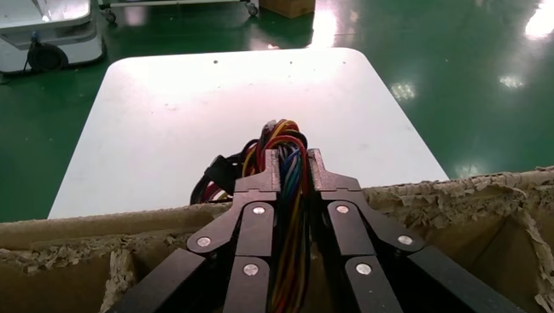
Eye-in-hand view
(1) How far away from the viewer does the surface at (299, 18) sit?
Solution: 2824 millimeters
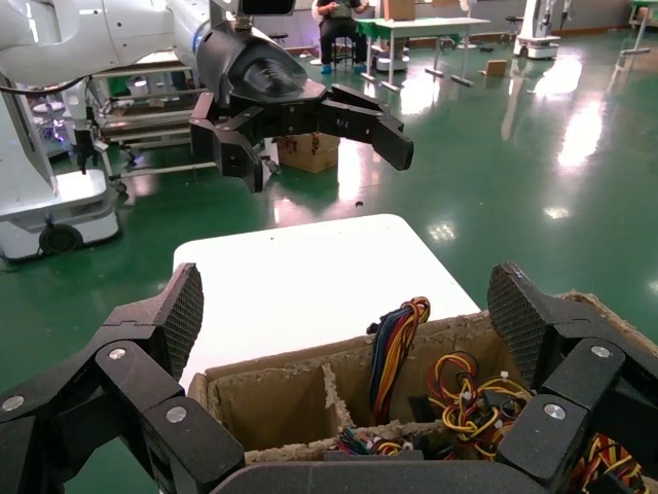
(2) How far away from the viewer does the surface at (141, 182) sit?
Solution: 3099 millimeters
